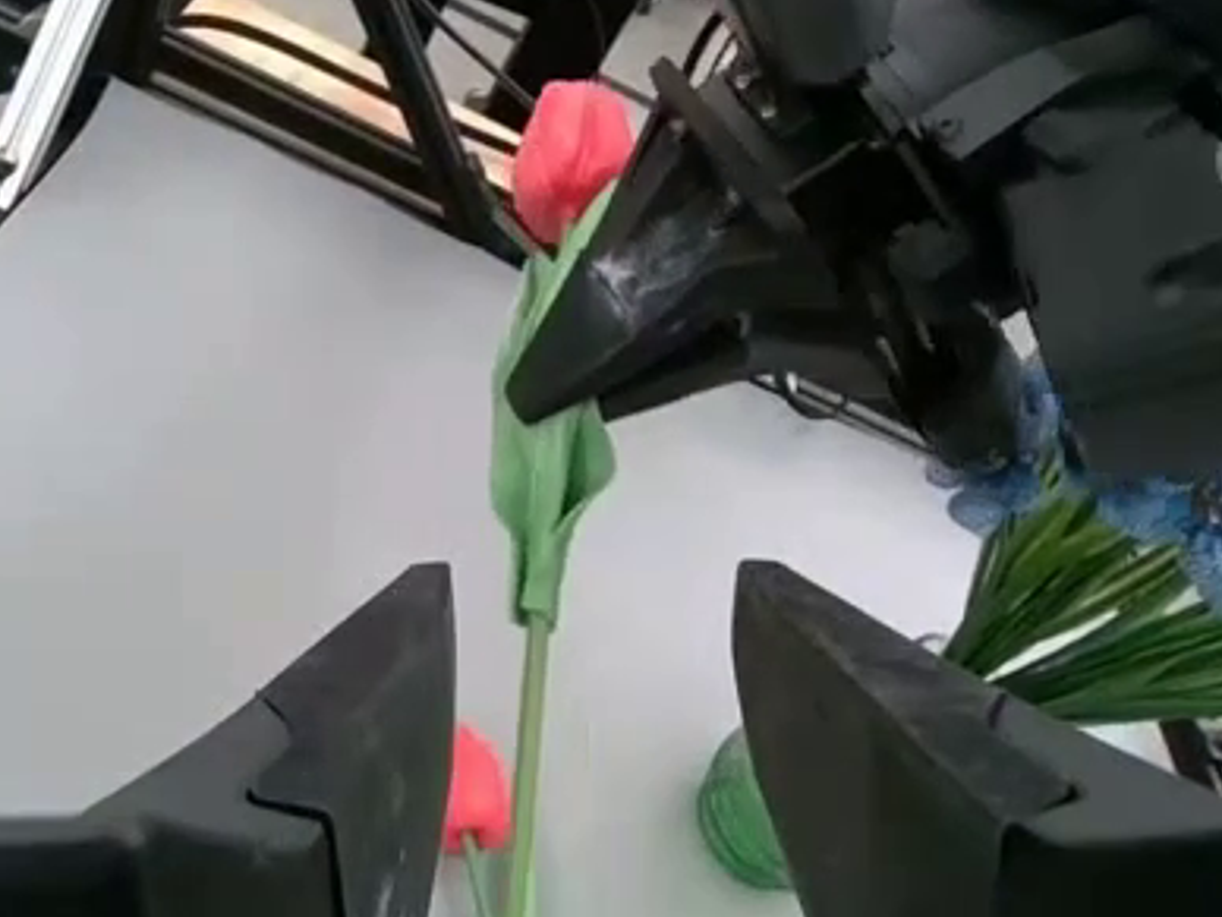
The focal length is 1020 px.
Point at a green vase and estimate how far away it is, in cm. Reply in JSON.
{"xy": [732, 820], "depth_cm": 41.5}
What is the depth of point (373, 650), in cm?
8.1
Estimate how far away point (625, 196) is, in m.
0.22
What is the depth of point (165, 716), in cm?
36.2
